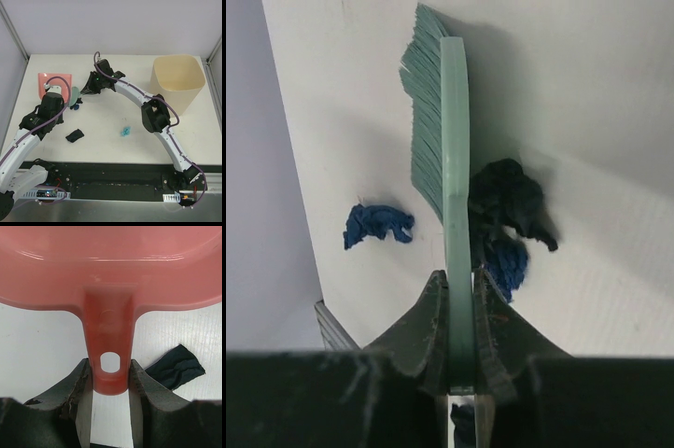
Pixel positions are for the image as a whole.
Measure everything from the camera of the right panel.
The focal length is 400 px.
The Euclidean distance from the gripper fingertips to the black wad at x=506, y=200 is 65 millimetres.
